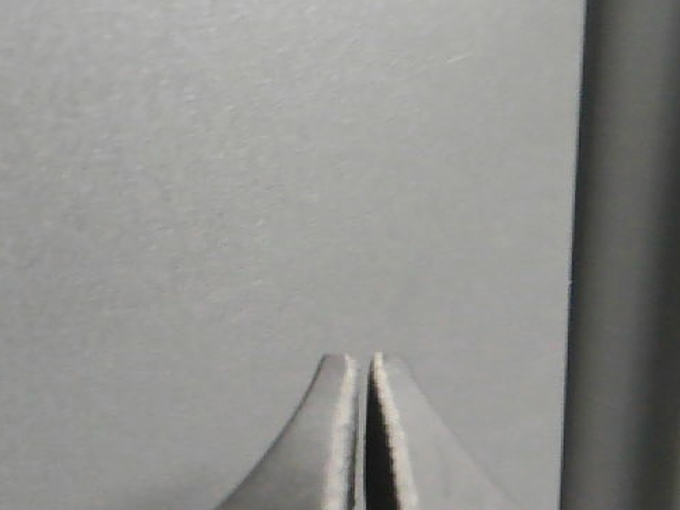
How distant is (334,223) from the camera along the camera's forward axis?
238mm

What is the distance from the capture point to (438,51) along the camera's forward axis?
250 mm

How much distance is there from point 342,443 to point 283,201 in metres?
0.147

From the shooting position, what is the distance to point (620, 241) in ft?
1.028

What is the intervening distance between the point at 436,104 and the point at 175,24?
0.100 meters

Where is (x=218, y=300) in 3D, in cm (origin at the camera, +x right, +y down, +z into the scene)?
(-3.8, 1.4, 21.9)

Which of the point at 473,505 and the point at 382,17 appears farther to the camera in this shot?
the point at 382,17

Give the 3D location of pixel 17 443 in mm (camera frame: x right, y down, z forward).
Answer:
(-86, 50, 195)

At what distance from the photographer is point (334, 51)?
0.226m

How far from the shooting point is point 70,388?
20.0cm

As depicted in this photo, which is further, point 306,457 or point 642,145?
point 642,145

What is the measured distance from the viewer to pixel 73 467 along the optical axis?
0.204 m

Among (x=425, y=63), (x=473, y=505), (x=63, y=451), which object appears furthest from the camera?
(x=425, y=63)

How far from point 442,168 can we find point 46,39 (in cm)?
14.0

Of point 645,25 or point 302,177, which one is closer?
point 302,177

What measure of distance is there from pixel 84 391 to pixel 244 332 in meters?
0.049

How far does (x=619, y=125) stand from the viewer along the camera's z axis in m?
0.307

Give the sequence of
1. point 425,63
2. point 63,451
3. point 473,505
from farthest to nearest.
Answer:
point 425,63 > point 63,451 > point 473,505

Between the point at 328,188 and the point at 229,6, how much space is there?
0.067m

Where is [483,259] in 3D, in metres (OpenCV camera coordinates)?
(0.058, 0.002, 0.279)

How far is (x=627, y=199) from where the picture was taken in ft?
1.017

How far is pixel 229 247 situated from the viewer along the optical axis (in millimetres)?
219

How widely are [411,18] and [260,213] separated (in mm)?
90
